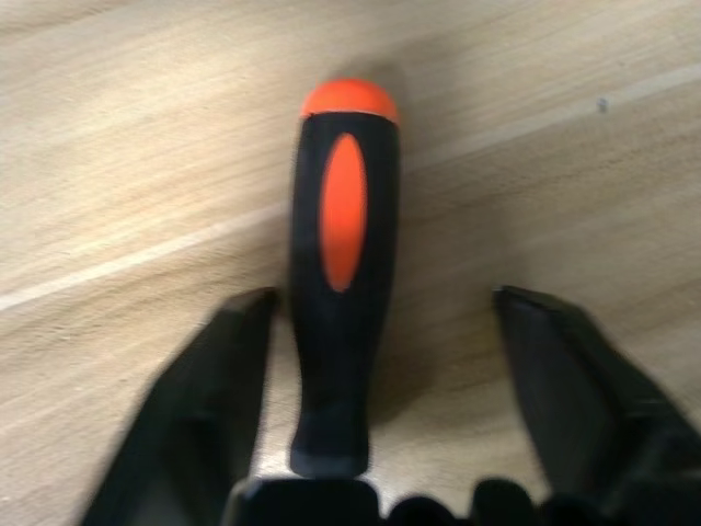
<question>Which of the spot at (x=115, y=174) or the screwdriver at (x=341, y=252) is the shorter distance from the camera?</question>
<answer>The screwdriver at (x=341, y=252) sits closer.</answer>
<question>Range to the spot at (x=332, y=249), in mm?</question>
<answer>The depth is 93 millimetres.</answer>
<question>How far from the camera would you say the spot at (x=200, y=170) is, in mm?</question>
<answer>Depth: 115 millimetres.</answer>
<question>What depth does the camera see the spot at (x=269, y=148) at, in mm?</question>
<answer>It's 114 millimetres away.</answer>
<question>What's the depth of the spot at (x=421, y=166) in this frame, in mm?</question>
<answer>About 112 millimetres.</answer>
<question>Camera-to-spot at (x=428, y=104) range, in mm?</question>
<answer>That's 113 millimetres.</answer>
